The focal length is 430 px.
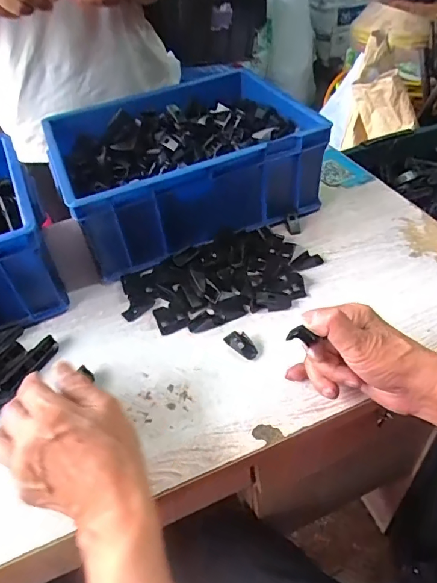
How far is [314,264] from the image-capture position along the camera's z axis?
0.545m

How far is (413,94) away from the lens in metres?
1.973

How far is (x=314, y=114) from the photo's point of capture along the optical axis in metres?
0.558

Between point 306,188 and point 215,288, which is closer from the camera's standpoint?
point 215,288

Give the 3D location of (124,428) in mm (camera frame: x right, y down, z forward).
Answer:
(-74, 108, 340)

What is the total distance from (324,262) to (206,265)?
0.495ft

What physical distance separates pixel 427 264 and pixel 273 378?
24.9cm

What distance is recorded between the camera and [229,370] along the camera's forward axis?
17.74 inches

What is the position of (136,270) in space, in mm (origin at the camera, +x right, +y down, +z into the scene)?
(-106, -28, 565)

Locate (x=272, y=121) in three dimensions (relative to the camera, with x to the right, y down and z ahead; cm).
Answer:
(7.7, -24.1, 61.3)

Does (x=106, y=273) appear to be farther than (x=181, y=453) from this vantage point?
Yes

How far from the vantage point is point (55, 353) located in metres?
0.495

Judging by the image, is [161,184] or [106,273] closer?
[161,184]

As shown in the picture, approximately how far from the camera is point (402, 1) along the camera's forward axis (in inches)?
61.81

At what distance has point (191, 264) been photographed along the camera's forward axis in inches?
20.70

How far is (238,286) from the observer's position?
0.520 meters

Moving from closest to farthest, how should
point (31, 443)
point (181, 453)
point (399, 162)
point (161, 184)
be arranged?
point (31, 443)
point (181, 453)
point (161, 184)
point (399, 162)

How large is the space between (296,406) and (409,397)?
0.345ft

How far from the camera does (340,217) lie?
615mm

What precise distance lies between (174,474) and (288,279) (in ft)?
0.859

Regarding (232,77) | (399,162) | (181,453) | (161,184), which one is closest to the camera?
(181,453)

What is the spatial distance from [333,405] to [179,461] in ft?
0.494

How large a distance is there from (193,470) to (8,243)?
0.290 meters
